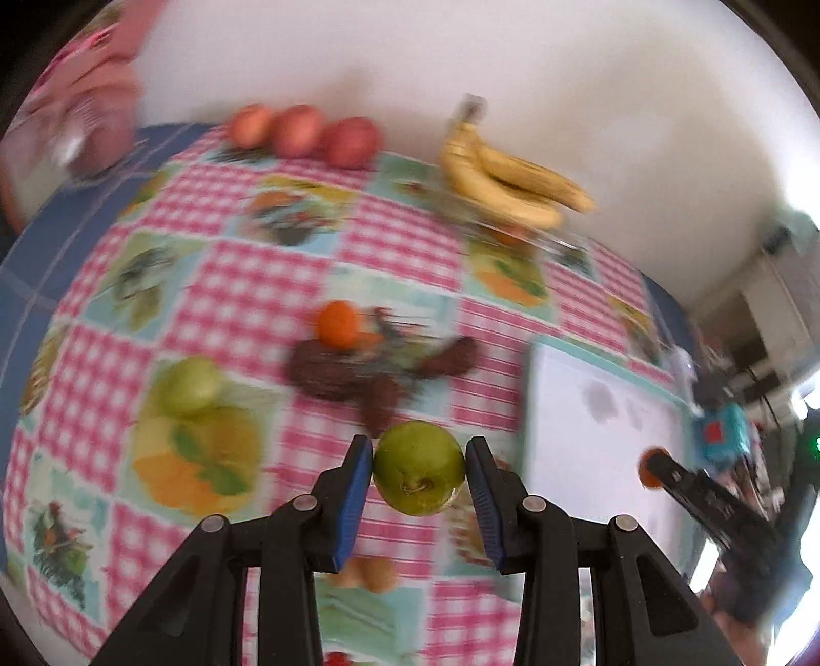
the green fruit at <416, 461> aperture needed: 1.3 inches
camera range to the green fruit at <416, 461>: 4.1 inches
